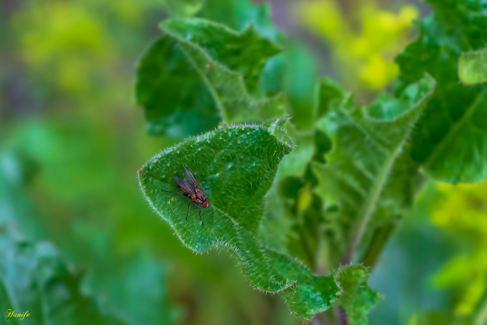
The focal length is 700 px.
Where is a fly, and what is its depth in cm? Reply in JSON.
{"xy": [190, 190], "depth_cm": 9.2}
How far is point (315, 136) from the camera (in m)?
0.115
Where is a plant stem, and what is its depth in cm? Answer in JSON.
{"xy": [377, 244], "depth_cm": 12.0}
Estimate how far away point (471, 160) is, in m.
0.107
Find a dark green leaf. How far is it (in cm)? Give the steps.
Pixel: (235, 208)
Edges: (182, 143), (316, 311)
Span in pixels = √((316 - 182)² + (311 - 143)²) = 215 px
Actual span ≈ 2.8 cm
Distance = focal length × actual span / span in pixels = 700 × 2.8 / 215 = 9.1 cm
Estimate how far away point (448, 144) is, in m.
0.111
